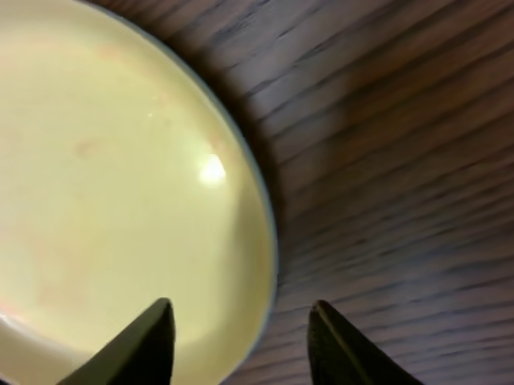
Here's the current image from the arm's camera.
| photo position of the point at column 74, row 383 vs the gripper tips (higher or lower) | lower |
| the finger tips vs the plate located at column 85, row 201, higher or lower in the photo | lower |
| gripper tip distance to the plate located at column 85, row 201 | 91 millimetres |
